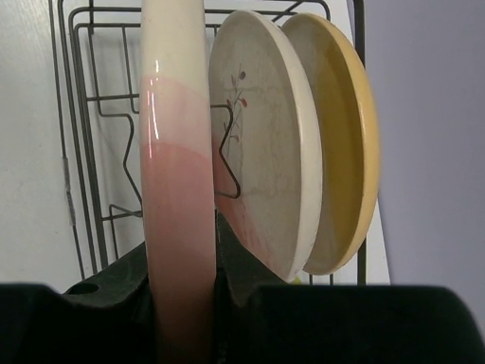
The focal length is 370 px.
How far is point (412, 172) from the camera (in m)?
0.448
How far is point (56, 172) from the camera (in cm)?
34.3
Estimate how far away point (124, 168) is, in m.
0.362
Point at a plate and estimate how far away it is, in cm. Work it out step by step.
Location: (338, 80)
Endpoints: (324, 19), (346, 261)
Span in the image = sqrt((346 - 324)^2 + (261 - 19)^2) = 243 px
Real span: about 16.2 cm
Distance = focal length * real span / span in the image = 370 * 16.2 / 243 = 24.7 cm
